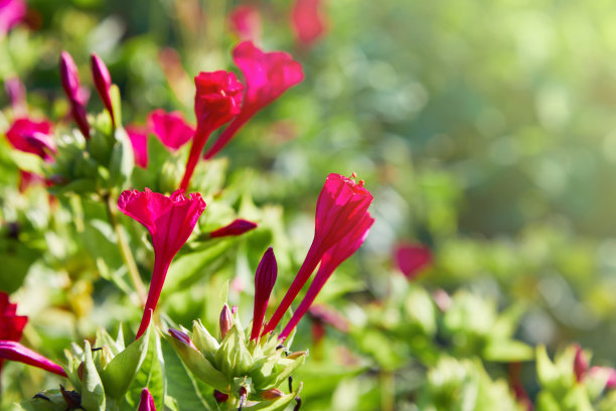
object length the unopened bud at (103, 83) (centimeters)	2.1
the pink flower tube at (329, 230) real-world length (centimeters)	4.6
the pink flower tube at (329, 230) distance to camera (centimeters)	23.3
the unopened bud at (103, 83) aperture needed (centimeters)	0.5
